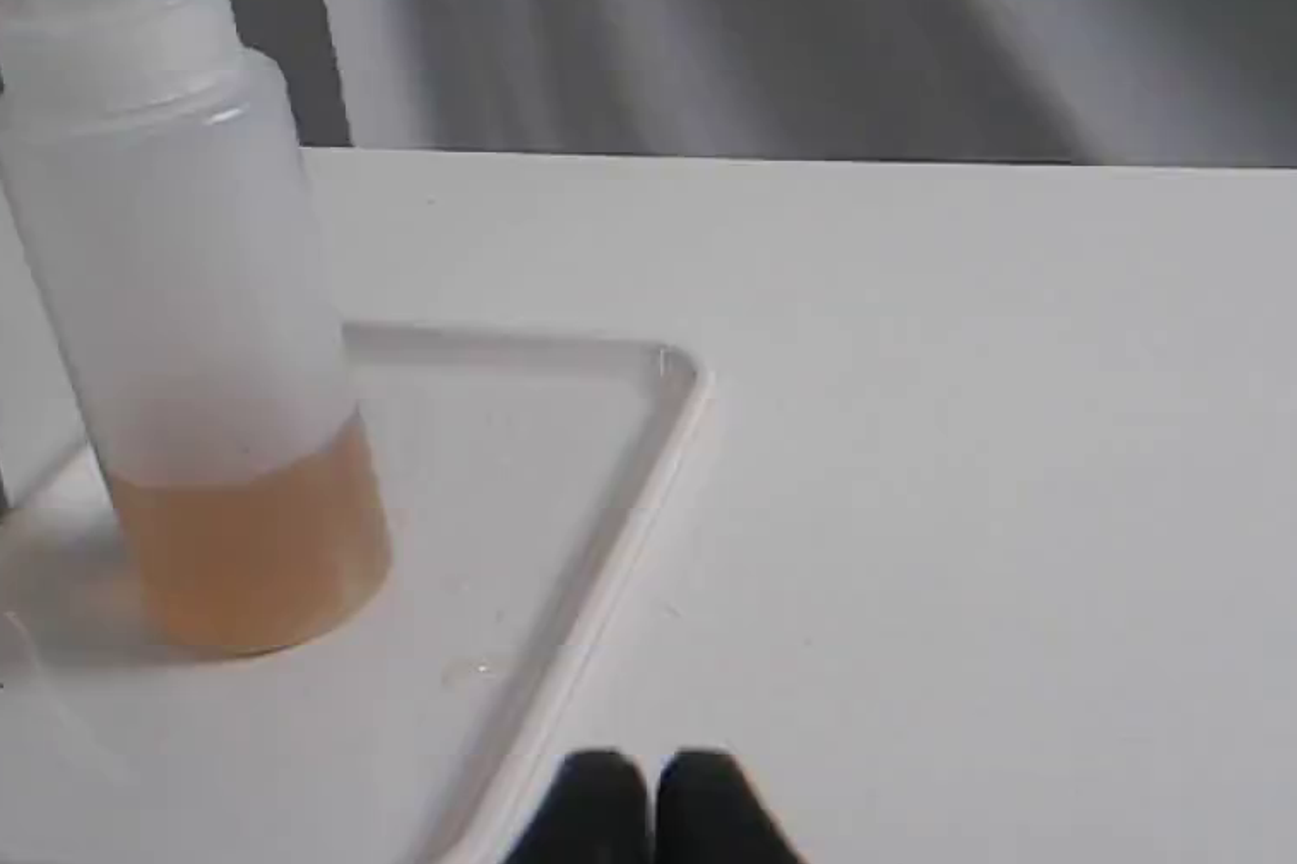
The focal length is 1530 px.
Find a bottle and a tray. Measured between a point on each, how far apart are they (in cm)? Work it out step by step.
Bottle: pixel (142, 137), depth ≈ 33.7 cm
Tray: pixel (279, 787), depth ≈ 37.3 cm
Gap in the image plane ≈ 15.0 cm
Depth gap = 37.3 − 33.7 = 3.6 cm
Distance = √(gap in the image plane² + depth gap²) = √(15.0² + 3.6²) = 15.4 cm
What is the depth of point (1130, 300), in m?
0.557
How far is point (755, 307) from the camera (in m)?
0.569
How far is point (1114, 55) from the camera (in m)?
1.018
